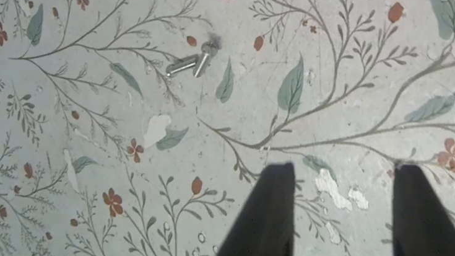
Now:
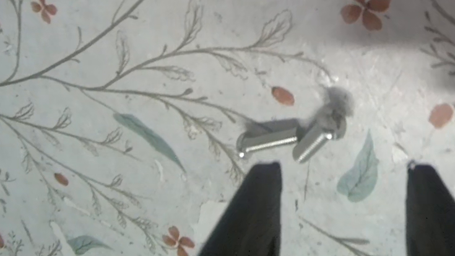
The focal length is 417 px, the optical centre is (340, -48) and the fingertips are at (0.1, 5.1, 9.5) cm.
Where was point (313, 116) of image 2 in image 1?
[205, 52]
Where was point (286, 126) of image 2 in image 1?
[192, 59]
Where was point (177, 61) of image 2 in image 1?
[144, 26]
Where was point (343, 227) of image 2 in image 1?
[218, 121]
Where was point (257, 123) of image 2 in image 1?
[179, 59]
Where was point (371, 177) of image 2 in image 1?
[231, 85]
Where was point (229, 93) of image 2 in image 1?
[167, 43]
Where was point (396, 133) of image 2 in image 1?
[241, 56]
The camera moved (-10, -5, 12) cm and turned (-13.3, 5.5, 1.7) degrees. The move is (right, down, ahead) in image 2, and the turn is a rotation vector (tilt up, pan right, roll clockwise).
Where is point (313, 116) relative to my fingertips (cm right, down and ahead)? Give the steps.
Match in image 1: (205, 52)
Lens distortion: small
Without the rotation = (205, 52) rotated by (13.3, -5.5, -1.7) degrees = (165, -40)
Parallax in y = -40 − 116 = -156 px
Pixels from centre = -40 − (-48) = 8 px
Depth = (focal length × move down − pixels from centre × move ahead) / parallax = (417 × (-5) − 8 × 12) / (-156) = (-2085 − 96) / (-156) = -2181 / (-156) = 14.0 cm
Right of the camera ≈ -0.9 cm
Down from the camera ≈ 5.1 cm
From the fingertips = (right, down, depth) − fingertips = (-0.9, 5.1, 14.0) − (0.1, 5.1, 9.5) = (-1.0, 0.0, 4.5) cm
Between the fingers? no
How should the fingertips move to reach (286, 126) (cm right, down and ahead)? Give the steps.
Match in image 1: (192, 59)
Lens distortion: small
Without the rotation = (192, 59) rotated by (13.3, -5.5, -1.7) degrees = (153, -33)
Parallax in y = -33 − 126 = -159 px
Pixels from centre = -33 − (-48) = 15 px
Depth = (focal length × move down − pixels from centre × move ahead) / parallax = (417 × (-5) − 15 × 12) / (-159) = (-2085 − 180) / (-159) = -2265 / (-159) = 14.2 cm
Right of the camera ≈ -1.9 cm
Down from the camera ≈ 5.5 cm
From the fingertips = (right, down, depth) − fingertips = (-1.9, 5.5, 14.2) − (0.1, 5.1, 9.5) = (-2.0, 0.4, 4.7) cm
Between the fingers? no
